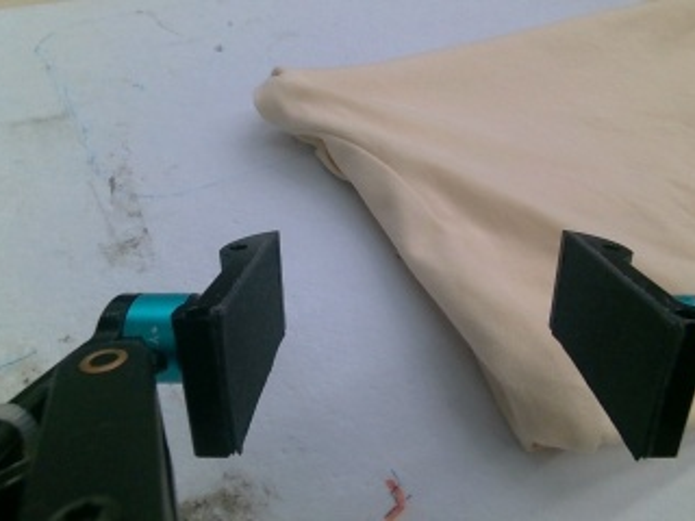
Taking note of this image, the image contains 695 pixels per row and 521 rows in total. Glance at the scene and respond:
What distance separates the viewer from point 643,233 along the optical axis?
0.211 meters

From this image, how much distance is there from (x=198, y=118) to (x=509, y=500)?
0.733 ft

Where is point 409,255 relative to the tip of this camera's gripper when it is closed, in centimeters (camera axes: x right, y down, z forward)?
(0.7, -0.4, 7.5)

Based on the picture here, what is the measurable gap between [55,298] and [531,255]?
0.186 meters

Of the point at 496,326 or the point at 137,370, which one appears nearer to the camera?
the point at 137,370

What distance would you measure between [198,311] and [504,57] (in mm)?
294

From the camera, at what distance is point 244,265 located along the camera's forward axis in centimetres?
9.0

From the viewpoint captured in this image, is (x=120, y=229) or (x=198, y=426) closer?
(x=198, y=426)

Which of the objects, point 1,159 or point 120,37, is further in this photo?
point 120,37

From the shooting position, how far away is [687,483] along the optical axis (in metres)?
0.147

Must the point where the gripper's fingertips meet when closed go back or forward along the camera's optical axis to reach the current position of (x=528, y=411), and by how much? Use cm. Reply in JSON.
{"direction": "forward", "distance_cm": 3.5}

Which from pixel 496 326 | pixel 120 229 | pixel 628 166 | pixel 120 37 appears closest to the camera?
pixel 496 326

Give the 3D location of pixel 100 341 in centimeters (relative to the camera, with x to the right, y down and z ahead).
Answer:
(-3.8, 1.3, 7.6)

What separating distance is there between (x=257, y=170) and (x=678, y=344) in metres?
0.193

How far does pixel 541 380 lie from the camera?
14.7 cm

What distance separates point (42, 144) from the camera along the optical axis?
231 mm

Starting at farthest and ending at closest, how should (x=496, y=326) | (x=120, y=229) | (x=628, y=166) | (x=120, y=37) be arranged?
(x=120, y=37), (x=628, y=166), (x=120, y=229), (x=496, y=326)

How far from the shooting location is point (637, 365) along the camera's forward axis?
3.07 inches

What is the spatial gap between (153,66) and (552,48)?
10.12 inches

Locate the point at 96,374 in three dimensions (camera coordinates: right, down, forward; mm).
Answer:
(-34, 16, 66)

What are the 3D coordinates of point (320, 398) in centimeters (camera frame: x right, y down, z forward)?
(-0.9, 4.6, 15.9)

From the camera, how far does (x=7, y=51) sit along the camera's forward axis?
0.278 metres

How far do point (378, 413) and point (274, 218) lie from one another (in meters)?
0.097

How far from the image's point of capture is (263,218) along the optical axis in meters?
0.209

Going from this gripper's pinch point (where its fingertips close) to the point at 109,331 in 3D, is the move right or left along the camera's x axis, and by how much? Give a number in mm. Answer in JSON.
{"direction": "left", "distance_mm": 57}

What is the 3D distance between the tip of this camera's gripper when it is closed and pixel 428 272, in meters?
0.069

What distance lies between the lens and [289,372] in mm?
164
